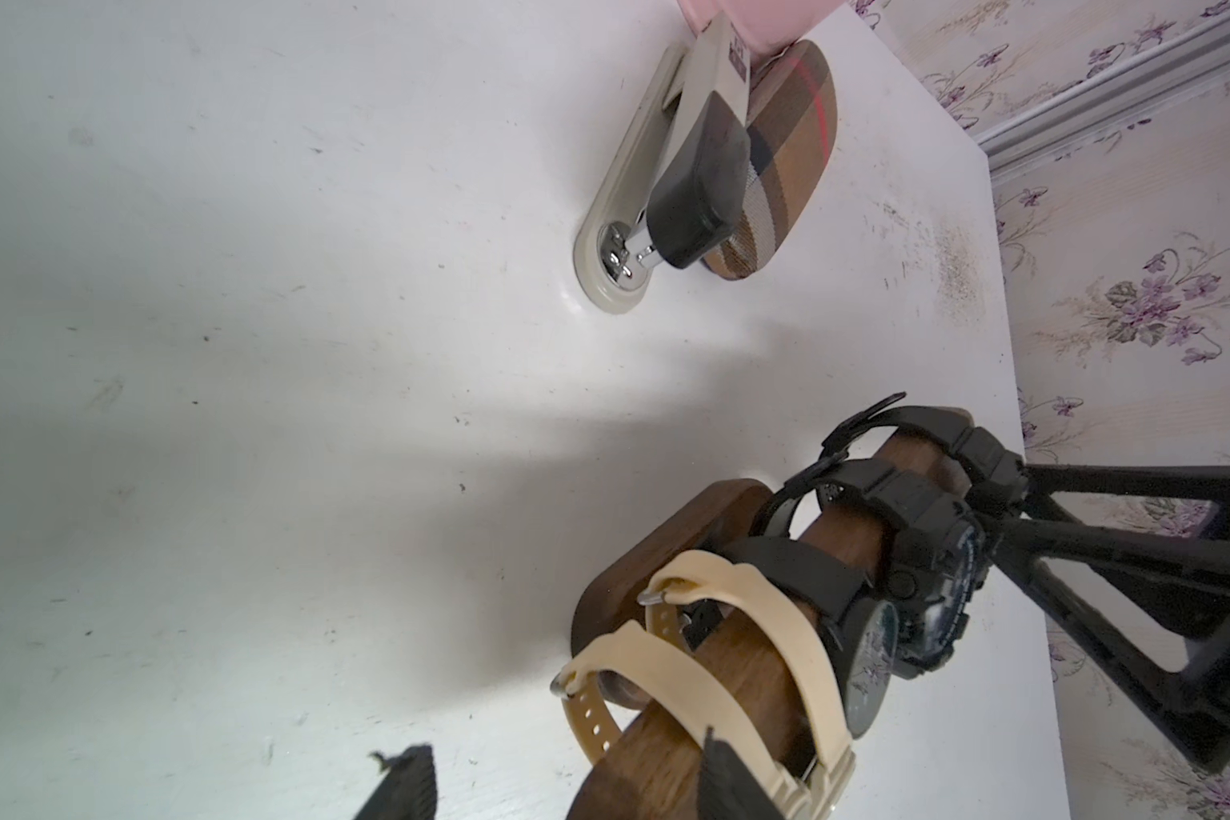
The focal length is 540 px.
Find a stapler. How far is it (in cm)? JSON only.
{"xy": [663, 214], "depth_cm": 19.5}
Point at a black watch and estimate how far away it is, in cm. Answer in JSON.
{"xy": [860, 618], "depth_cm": 15.3}
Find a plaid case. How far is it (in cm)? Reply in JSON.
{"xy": [791, 110], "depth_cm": 27.1}
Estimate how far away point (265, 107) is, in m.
0.162
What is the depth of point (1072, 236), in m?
0.606
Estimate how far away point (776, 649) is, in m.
0.137
